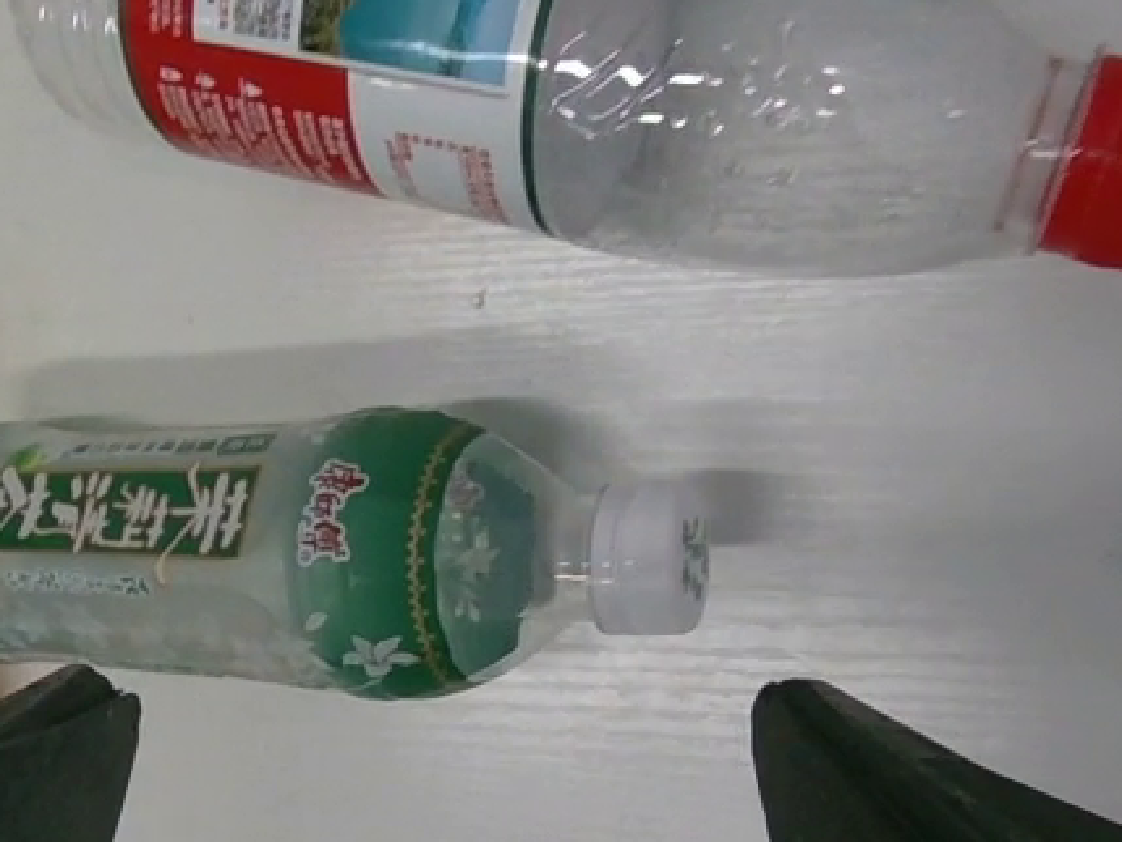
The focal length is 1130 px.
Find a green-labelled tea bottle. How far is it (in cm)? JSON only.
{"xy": [354, 553], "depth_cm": 22.5}
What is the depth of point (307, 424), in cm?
24.6
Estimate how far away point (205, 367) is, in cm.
30.7
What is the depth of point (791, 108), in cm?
19.1
